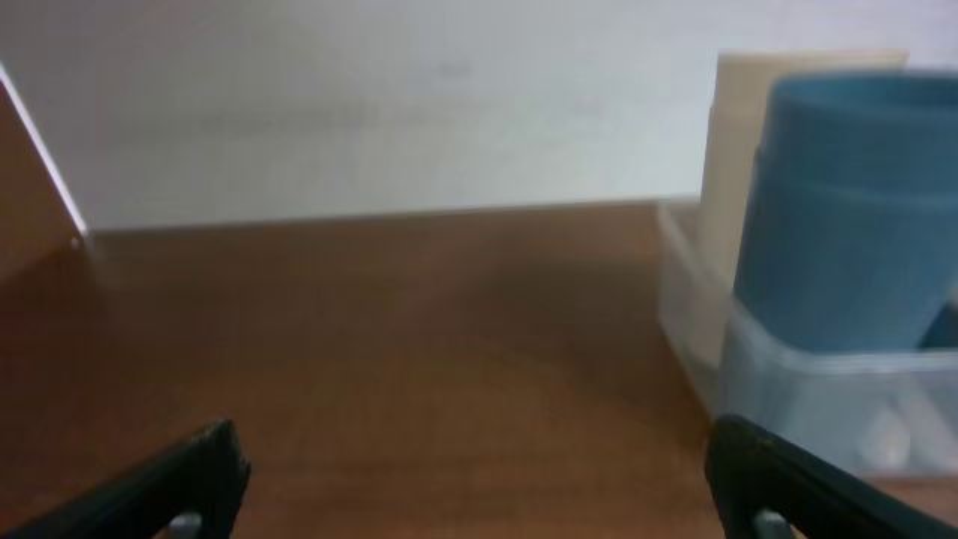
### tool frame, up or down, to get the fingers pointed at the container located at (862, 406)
down

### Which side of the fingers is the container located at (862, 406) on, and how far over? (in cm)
17.9 centimetres right

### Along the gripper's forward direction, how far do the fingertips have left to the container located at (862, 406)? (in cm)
10.4 centimetres

